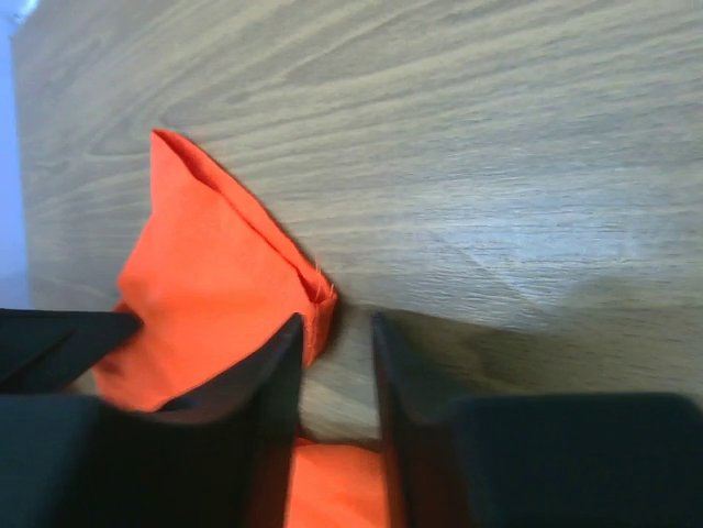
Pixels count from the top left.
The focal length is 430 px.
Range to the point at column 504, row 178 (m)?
Somewhere near 0.120 m.

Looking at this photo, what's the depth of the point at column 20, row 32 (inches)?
Estimated at 17.3 in.

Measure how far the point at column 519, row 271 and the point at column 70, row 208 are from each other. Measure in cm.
I'd say 38.8 cm.

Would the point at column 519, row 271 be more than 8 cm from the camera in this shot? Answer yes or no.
yes

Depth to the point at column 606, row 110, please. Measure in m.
Somewhere near 0.102 m.

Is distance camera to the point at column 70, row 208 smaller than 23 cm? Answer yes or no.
no

